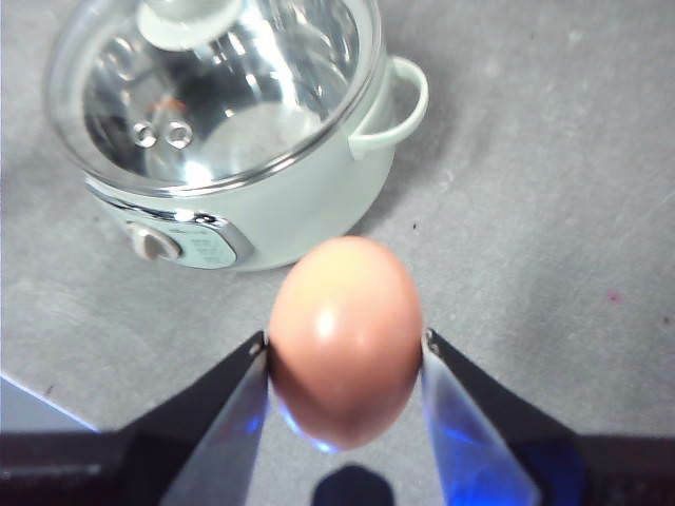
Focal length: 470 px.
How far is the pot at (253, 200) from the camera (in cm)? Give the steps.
Physical span ≈ 23.9 cm
Edges: (59, 135), (409, 135)
Apparent span = 409 − 59 = 350 px
Depth = focal length × physical span ÷ apparent span = 470 × 23.9 ÷ 350 = 32.1 cm
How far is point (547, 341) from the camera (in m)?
0.351
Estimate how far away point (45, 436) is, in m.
0.058
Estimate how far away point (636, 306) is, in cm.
35.2
